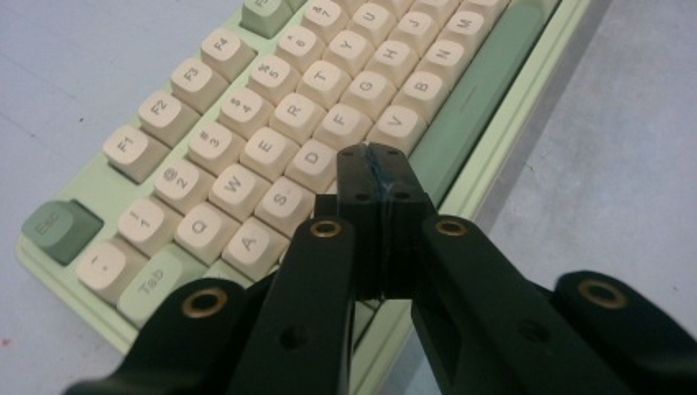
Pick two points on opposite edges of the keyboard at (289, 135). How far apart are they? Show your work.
Real span ≈ 24.3 cm
Edge pixels: (19, 241), (578, 23)
Apparent span = sqrt((578 - 19)^2 + (241 - 23)^2) = 600 px
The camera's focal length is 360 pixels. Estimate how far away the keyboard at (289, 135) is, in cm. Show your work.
Depth = focal length * real span / apparent span = 360 * 24.3 / 600 = 14.6 cm
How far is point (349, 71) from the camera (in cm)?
14.9
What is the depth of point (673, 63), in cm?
16.1
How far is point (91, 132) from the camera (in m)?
0.193
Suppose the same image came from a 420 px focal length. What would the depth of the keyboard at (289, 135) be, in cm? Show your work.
Depth = focal length * real span / apparent span = 420 * 24.3 / 600 = 17.0 cm
